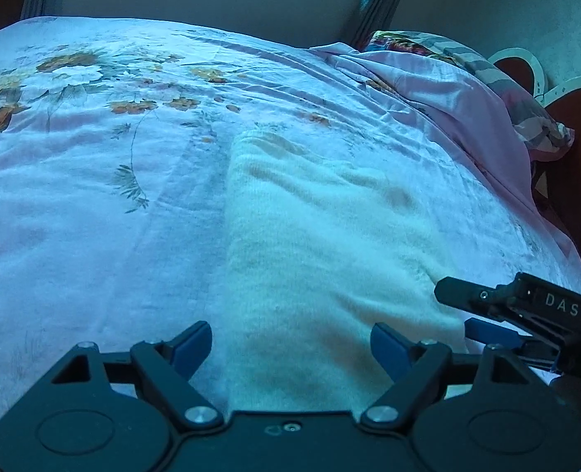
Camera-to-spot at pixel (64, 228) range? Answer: Around 6.4 inches
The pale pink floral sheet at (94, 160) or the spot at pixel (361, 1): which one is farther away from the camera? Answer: The spot at pixel (361, 1)
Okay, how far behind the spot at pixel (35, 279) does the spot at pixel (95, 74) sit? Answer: Around 8.4 inches
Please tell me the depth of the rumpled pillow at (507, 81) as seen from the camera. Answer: Around 26.4 inches
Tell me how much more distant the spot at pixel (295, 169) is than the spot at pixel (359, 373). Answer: Around 5.3 inches
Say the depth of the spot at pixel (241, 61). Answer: Around 22.6 inches
